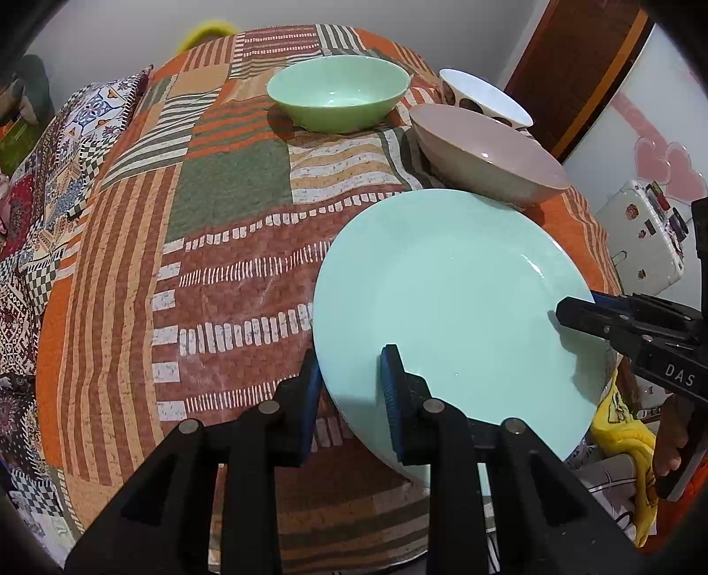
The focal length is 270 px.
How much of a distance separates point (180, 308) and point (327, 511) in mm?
149

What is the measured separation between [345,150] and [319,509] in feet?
0.82

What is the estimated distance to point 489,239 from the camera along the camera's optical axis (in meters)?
0.17

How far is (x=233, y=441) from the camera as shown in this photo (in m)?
0.06

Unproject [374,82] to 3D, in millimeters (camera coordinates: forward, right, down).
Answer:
(247, 22, -233)

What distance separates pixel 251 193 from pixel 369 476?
0.21 metres

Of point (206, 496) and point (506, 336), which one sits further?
point (506, 336)

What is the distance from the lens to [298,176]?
0.20 meters

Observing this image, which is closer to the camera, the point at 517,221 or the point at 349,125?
the point at 517,221

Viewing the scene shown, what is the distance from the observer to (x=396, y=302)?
0.461 feet

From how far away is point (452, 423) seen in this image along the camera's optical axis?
0.224 ft

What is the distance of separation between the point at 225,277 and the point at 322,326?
0.280 feet

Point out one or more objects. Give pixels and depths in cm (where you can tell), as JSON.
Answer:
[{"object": "patchwork cloth", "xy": [221, 265], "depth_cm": 16.6}, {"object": "pinkish-grey bowl", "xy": [486, 154]}, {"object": "white sticker-covered case", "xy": [636, 239]}, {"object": "green bowl", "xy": [339, 95], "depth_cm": 26.3}, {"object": "mint green plate", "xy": [452, 309], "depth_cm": 14.6}]

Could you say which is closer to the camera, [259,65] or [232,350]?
[232,350]

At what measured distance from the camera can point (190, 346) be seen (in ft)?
0.47

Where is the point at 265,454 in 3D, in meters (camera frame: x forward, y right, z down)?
(0.058, -0.023, 0.043)

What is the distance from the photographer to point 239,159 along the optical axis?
0.21 meters

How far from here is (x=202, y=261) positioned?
166mm
